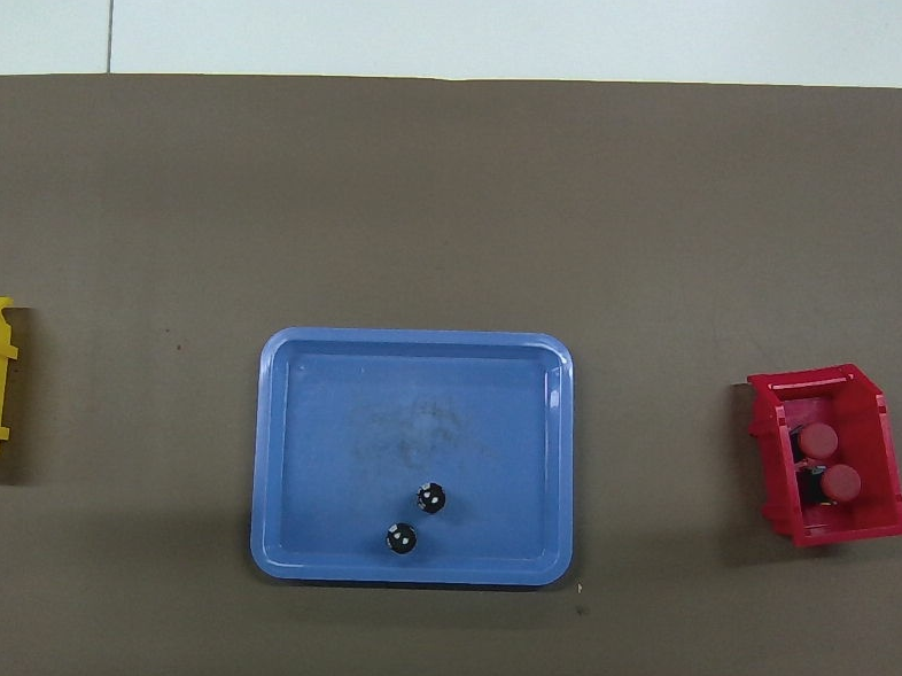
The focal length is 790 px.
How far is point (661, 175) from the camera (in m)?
0.889
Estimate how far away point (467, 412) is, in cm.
85.5
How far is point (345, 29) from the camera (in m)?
0.914
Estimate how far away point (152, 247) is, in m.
0.881
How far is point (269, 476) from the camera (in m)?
0.826
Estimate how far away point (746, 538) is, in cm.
84.2
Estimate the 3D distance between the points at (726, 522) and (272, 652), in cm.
50.3
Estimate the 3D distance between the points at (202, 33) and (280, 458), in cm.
50.4
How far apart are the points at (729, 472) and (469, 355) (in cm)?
30.7
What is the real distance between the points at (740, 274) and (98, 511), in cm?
75.0
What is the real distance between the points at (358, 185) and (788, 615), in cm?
66.2
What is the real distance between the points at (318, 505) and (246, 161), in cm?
39.7
